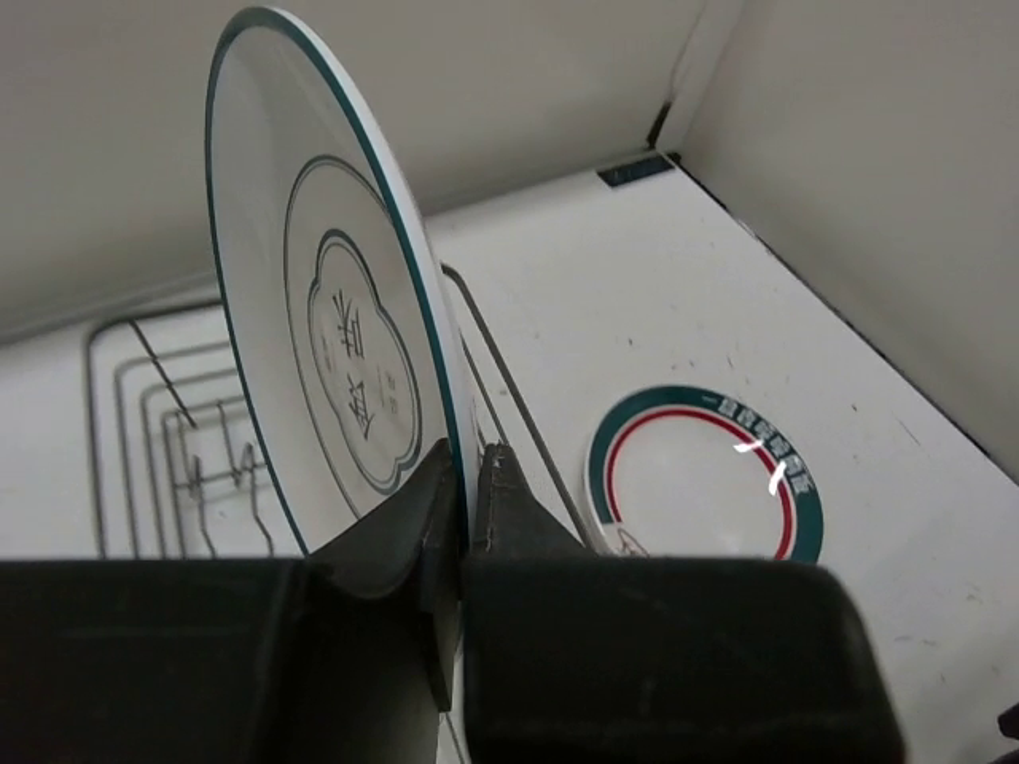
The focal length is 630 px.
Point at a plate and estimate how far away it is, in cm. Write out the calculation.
Pixel: (691, 476)
Edges: (586, 467), (812, 477)
Span in pixels = sqrt((812 - 586)^2 + (477 - 467)^2) = 226 px
True span ≈ 19.4 cm
Distance = focal length * true span / span in pixels = 630 * 19.4 / 226 = 54.1 cm
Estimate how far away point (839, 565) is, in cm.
51.0
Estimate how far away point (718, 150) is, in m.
0.81
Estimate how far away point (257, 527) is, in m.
0.45
